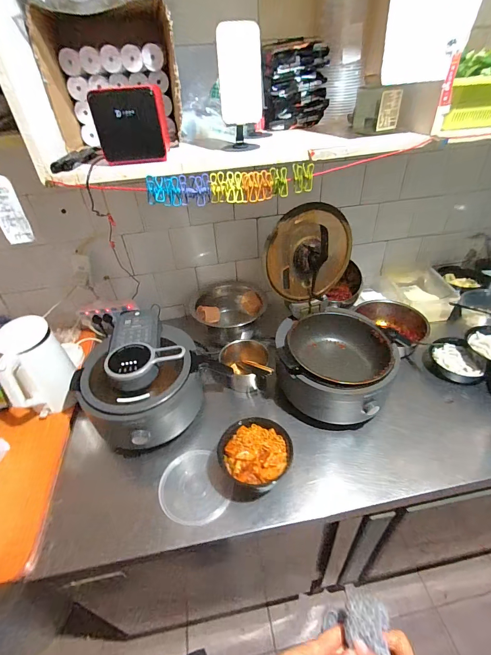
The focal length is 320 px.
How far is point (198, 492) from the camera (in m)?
0.756
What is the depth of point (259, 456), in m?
0.718
